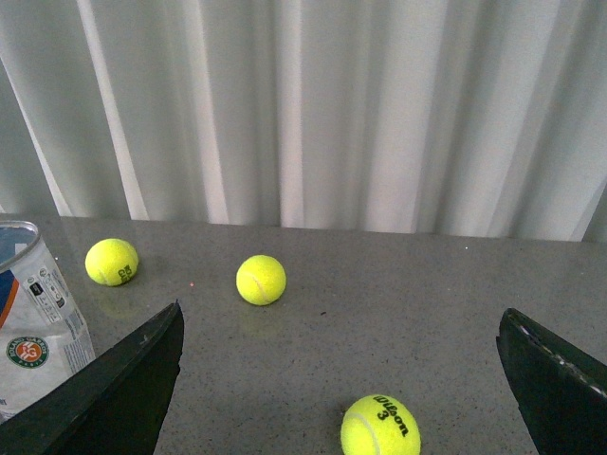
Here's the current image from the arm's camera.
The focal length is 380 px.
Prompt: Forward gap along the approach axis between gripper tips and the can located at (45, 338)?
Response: 0.119 m.

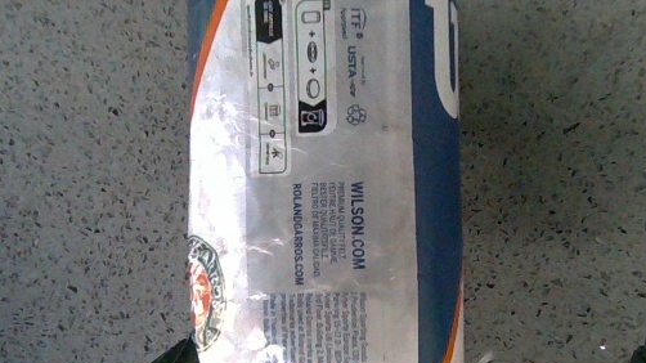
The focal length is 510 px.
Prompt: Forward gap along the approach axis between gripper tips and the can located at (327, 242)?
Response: 0.025 m.

